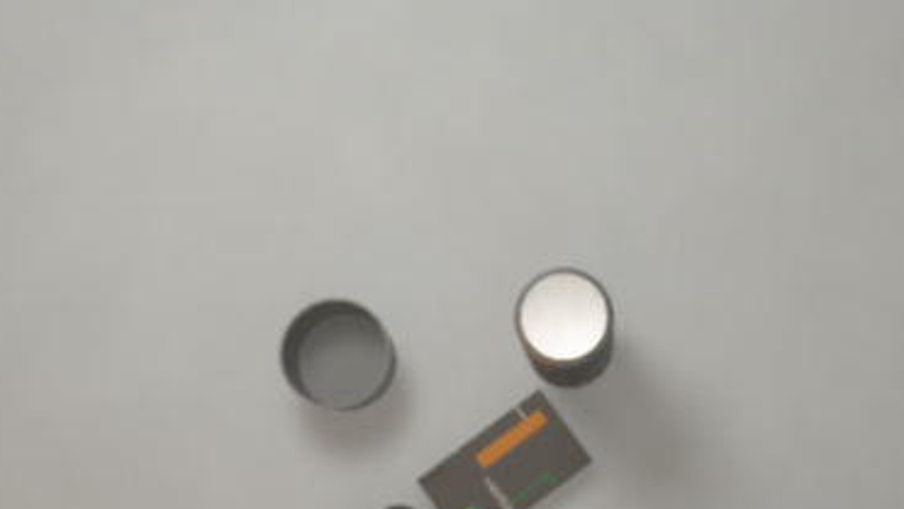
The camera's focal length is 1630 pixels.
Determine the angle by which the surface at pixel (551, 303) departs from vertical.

90 degrees.

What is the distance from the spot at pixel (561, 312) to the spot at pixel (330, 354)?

19.1 cm.

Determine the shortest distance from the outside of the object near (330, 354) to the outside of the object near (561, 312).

7.7 cm.

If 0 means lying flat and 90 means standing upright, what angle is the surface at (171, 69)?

0 degrees.

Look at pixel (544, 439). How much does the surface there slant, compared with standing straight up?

90 degrees.

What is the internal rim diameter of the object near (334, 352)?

6.1 cm.

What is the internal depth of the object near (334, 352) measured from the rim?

4.1 cm.

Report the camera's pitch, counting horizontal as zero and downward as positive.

79 degrees.

